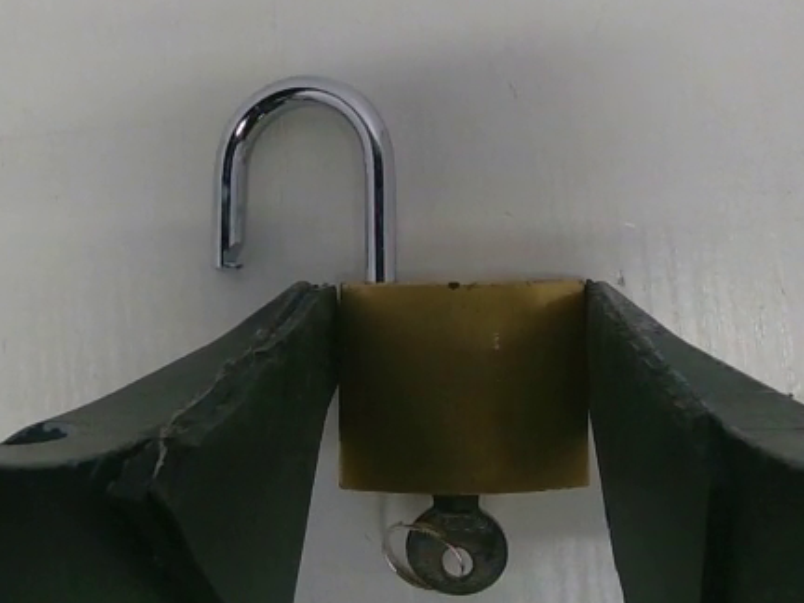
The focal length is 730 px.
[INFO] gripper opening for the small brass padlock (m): 0.045
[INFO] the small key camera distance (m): 0.138
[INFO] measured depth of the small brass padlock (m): 0.129
